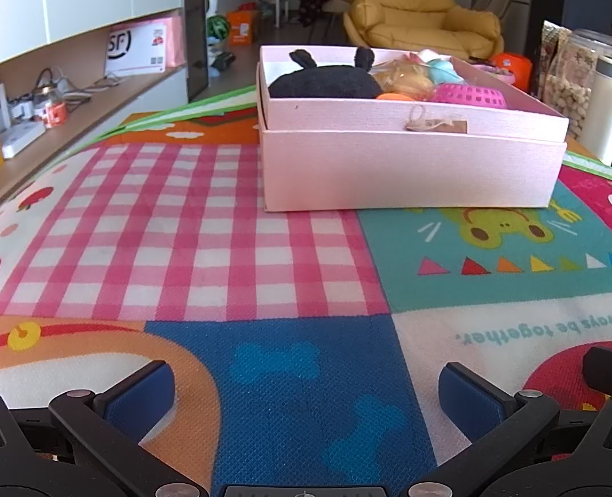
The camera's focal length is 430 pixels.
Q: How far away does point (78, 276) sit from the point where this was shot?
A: 19.3 centimeters.
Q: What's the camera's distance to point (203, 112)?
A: 40.4 centimeters.
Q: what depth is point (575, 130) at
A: 67.1 centimeters.
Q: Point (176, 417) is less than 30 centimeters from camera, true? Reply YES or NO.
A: YES.
